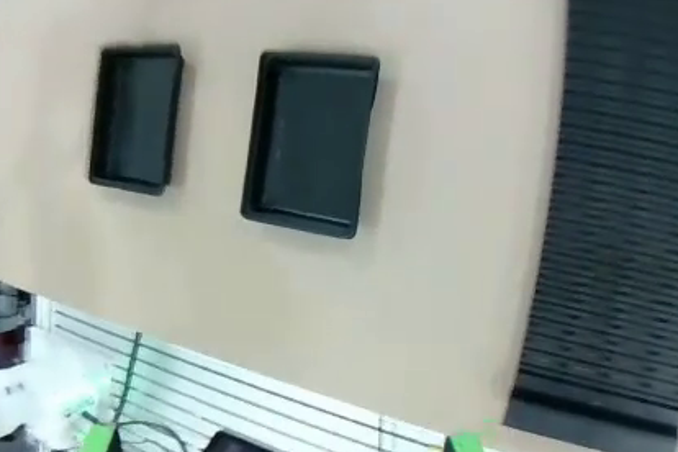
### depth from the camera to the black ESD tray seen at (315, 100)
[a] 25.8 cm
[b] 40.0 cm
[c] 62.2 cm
[c] 62.2 cm

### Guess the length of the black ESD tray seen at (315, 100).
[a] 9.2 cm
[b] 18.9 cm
[b] 18.9 cm

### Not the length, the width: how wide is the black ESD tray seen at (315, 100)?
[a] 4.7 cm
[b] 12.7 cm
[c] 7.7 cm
[b] 12.7 cm

